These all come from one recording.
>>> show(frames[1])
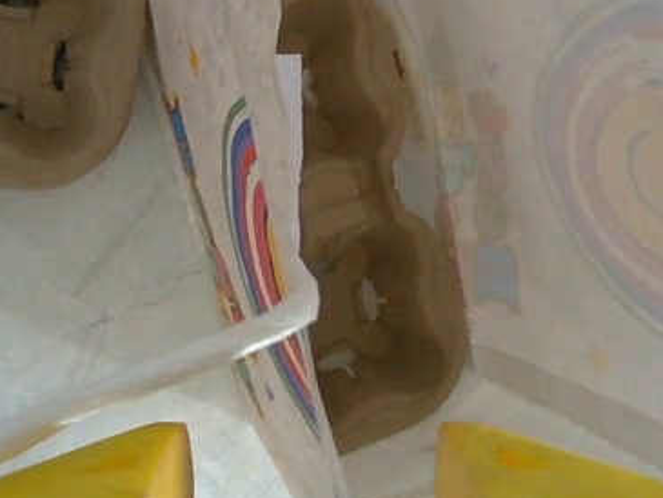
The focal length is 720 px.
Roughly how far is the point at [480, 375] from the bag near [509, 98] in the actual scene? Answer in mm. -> About 142 millimeters
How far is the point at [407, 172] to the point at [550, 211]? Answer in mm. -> About 87 millimeters
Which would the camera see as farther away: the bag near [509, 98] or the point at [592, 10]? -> The bag near [509, 98]
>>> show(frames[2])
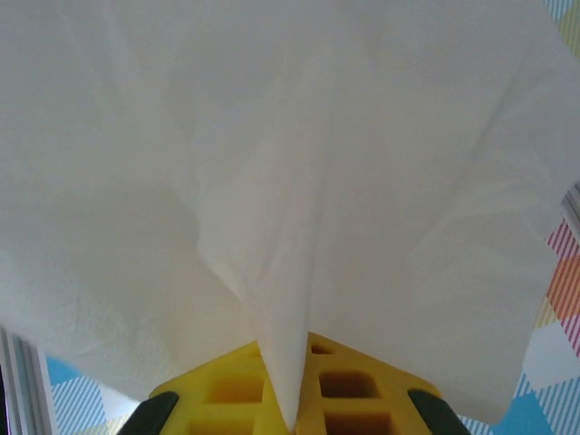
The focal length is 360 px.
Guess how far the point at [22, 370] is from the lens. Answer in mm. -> About 638 millimeters
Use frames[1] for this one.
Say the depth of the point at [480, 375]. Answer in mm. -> About 351 millimeters
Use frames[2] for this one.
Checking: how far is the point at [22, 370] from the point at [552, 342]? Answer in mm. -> About 918 millimeters
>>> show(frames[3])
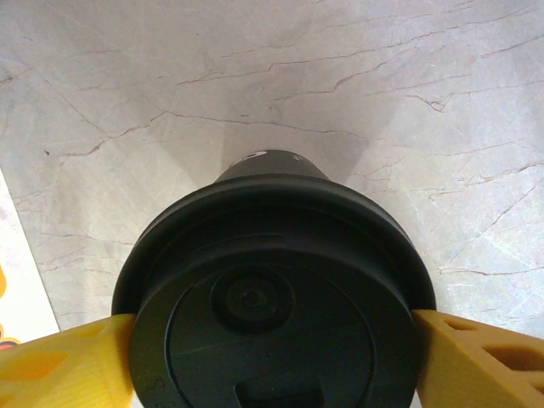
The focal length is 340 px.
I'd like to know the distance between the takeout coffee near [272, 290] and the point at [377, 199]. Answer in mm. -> About 135 millimeters
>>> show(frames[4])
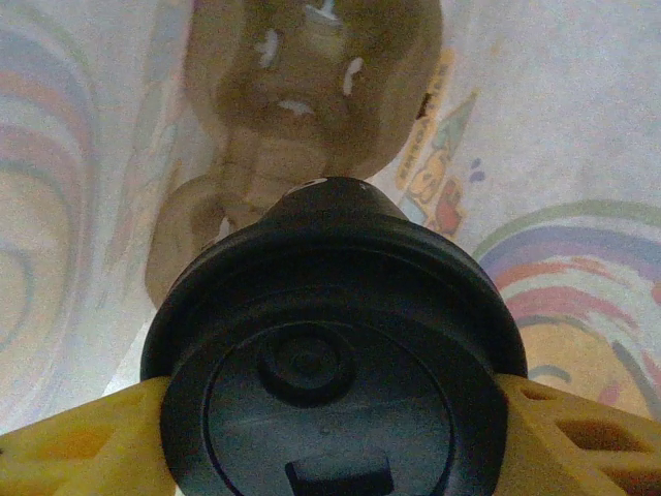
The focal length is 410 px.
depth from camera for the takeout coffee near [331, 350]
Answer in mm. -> About 74 millimeters
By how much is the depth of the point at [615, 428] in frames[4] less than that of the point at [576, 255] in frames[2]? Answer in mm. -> 530 millimeters
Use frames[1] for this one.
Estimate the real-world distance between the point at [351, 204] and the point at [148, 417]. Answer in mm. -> About 148 millimeters
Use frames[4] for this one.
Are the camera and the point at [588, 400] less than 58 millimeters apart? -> No
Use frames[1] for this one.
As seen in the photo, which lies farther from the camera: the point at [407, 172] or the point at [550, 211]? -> The point at [407, 172]
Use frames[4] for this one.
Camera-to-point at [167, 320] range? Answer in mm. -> About 84 millimeters
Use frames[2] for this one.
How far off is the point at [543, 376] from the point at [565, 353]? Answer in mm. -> About 52 millimeters
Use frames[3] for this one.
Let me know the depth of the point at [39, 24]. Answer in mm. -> About 166 millimeters
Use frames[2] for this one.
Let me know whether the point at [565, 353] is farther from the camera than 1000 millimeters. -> No
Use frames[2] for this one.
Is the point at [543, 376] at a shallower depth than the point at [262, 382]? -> No
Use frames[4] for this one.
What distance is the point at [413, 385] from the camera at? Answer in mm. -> About 75 millimeters
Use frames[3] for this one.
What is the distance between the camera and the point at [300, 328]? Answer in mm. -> About 77 millimeters
